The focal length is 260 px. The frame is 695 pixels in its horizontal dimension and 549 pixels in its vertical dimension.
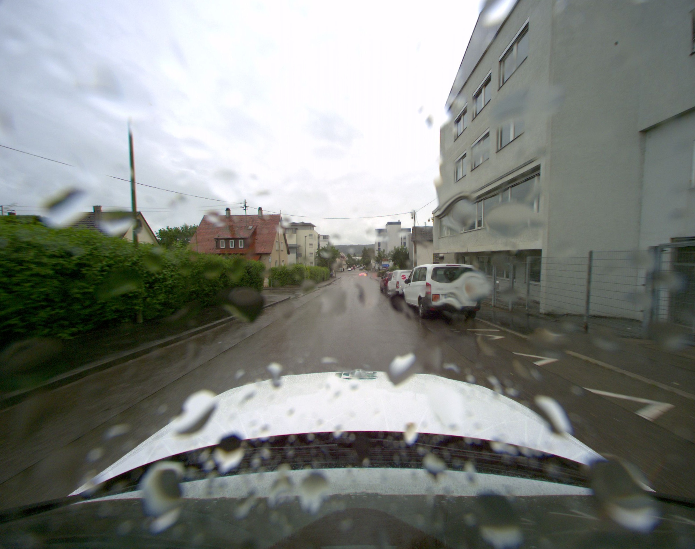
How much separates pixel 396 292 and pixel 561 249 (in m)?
7.45

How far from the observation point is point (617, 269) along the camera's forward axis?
32.8ft

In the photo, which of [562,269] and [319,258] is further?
[319,258]

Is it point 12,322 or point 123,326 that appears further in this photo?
point 123,326

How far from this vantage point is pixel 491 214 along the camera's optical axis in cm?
2296

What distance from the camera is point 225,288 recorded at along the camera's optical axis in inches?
470

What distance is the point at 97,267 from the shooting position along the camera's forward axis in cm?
597

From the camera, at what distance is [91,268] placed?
6.25m

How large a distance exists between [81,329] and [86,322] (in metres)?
0.28

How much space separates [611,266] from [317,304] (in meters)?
12.3

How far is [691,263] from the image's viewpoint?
31.0 ft

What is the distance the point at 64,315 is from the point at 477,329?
35.2 ft

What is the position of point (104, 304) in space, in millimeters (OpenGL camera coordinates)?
(-6015, -743, -6307)

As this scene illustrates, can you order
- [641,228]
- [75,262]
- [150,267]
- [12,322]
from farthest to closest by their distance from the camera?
[641,228] > [150,267] > [75,262] > [12,322]

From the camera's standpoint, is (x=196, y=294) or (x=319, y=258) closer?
(x=196, y=294)

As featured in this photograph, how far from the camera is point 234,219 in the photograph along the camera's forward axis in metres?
34.6

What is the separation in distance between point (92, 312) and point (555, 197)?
50.3 ft

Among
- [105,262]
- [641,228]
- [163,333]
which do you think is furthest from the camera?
[641,228]

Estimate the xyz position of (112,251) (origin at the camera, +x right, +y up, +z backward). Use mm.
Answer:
(-5795, 503, -6282)

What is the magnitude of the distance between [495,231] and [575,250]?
5.17m

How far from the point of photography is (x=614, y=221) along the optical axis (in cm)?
992

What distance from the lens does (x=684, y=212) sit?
834cm

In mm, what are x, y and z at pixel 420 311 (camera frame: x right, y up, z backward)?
(2312, -1296, -8877)
